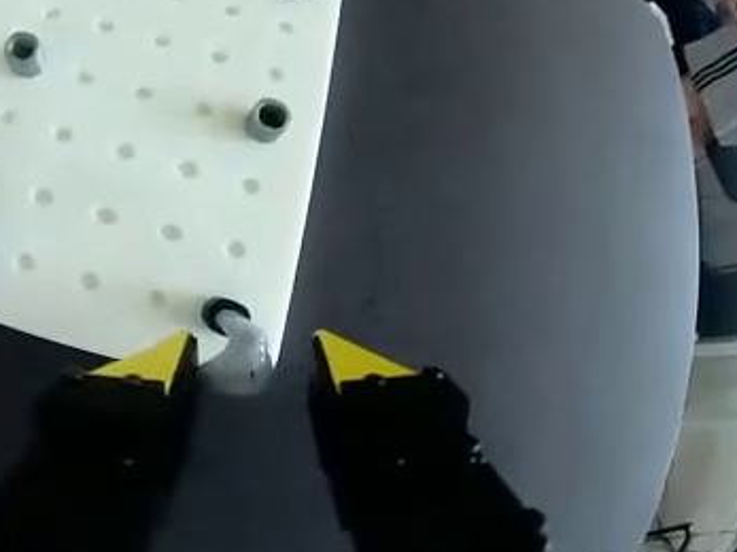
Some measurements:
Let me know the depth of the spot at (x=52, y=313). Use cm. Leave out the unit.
10.5
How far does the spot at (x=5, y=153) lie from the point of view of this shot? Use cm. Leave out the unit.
9.6
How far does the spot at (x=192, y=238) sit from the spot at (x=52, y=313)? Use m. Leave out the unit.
0.048
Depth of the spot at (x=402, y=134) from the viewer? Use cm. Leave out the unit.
16.8
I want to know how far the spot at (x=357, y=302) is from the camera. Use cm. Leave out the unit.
15.7
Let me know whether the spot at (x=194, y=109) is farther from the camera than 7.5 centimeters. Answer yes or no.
Yes
